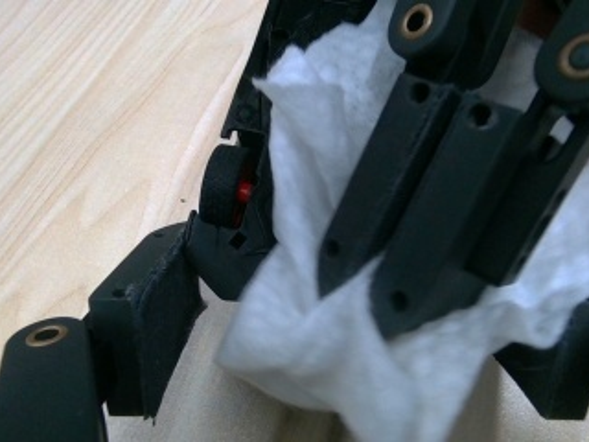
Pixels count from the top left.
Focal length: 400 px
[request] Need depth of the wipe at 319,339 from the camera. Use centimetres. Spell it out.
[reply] Six centimetres
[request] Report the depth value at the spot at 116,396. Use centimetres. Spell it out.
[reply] Seven centimetres
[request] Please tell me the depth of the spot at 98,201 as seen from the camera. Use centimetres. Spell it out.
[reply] Fourteen centimetres
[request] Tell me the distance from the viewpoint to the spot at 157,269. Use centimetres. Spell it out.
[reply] Eight centimetres
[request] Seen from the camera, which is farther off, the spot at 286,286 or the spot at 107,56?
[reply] The spot at 107,56
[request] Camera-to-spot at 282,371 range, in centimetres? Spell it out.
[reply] Seven centimetres
